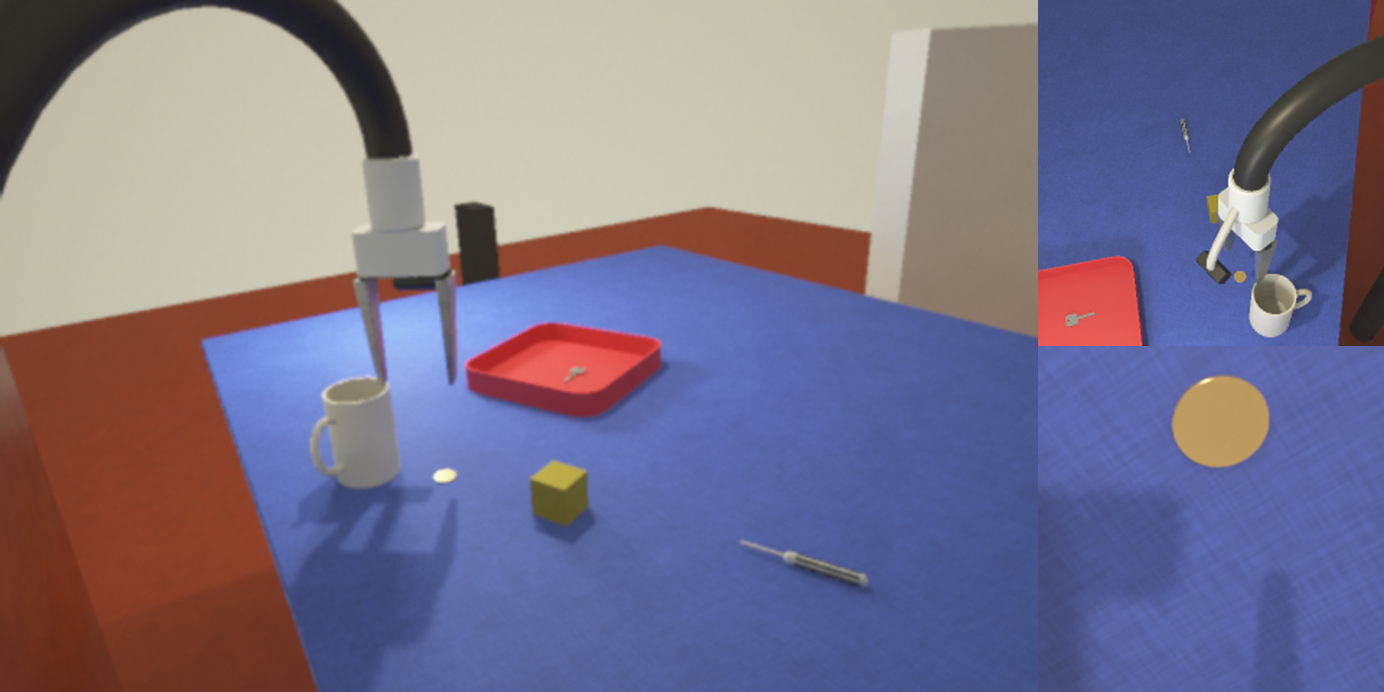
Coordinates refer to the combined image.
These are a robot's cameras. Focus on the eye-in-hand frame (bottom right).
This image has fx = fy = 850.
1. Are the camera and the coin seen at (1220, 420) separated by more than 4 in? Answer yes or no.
Yes
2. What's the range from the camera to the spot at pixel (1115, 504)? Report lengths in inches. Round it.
Approximately 9 in
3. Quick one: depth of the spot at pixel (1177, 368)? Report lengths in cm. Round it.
Approximately 21 cm
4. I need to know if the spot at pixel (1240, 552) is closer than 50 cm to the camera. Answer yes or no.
Yes
